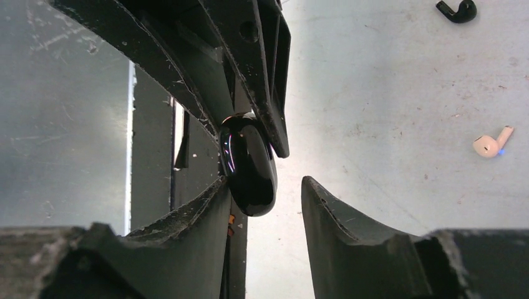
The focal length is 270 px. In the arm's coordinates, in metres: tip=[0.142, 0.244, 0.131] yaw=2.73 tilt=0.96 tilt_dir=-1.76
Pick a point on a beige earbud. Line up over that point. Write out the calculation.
Beige earbud: at (487, 146)
Spot straight below the gripper: (265, 181)
Gap right in the image ≈ 0.149 m
Gap up in the image ≈ 0.021 m
Image right, in the arm's axes = (cos(yaw), sin(yaw)) = (cos(2.73), sin(2.73)) = (-0.916, 0.400)
Image up, in the arm's axes = (-sin(yaw), cos(yaw)) = (-0.400, -0.916)
Move = gap right × image right + gap up × image up = 0.149 × (-0.916, 0.400) + 0.021 × (-0.400, -0.916) = (-0.145, 0.040) m
Goal = tip + move = (0.142, 0.244) + (-0.145, 0.040) = (-0.003, 0.284) m
Distance to move = √((-0.145)² + 0.040²) = 0.150 m
Lined up already (within 0.02 m)? 0.150 ≥ 0.02, so no
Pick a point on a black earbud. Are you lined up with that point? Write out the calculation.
Black earbud: at (247, 156)
Spot straight below the gripper: (265, 181)
Gap right in the image ≈ -0.001 m
Gap up in the image ≈ 0.014 m
Image right, in the arm's axes = (cos(yaw), sin(yaw)) = (cos(2.73), sin(2.73)) = (-0.916, 0.400)
Image up, in the arm's axes = (-sin(yaw), cos(yaw)) = (-0.400, -0.916)
Move = gap right × image right + gap up × image up = -0.001 × (-0.916, 0.400) + 0.014 × (-0.400, -0.916) = (-0.005, -0.013) m
Goal = tip + move = (0.142, 0.244) + (-0.005, -0.013) = (0.137, 0.231) m
Distance to move = √((-0.005)² + (-0.013)²) = 0.014 m
Lined up (within 0.02 m)? 0.014 < 0.02, so yes
